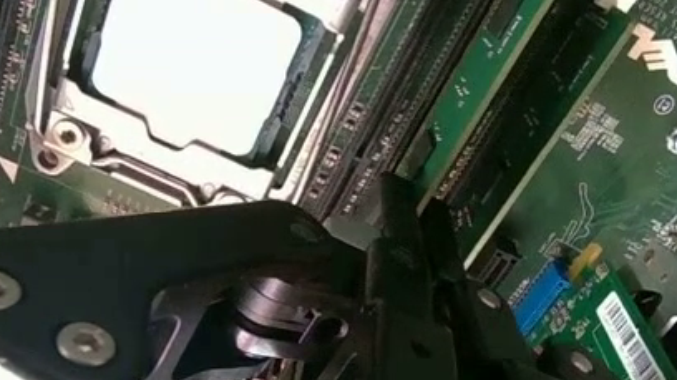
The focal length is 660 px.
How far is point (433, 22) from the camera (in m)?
0.157
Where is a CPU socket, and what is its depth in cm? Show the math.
Pixel: (218, 12)
Edge pixels: (48, 7), (371, 58)
Apparent size = √((371 − 48)² + (58 − 7)²) = 327 px
True size ≈ 7.8 cm
Depth = focal length × true size ÷ apparent size = 660 × 7.8 ÷ 327 = 15.7 cm
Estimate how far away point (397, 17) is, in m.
0.157
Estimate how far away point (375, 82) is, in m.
0.165
